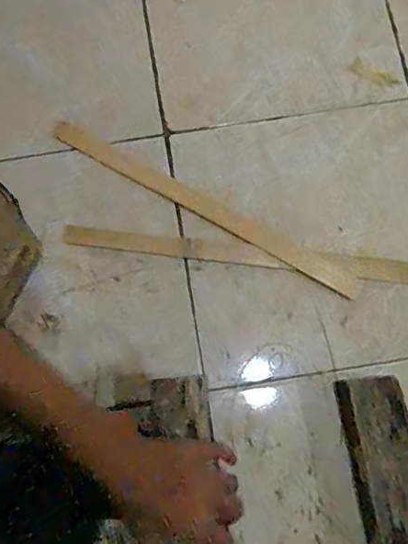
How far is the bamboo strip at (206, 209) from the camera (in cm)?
60.0
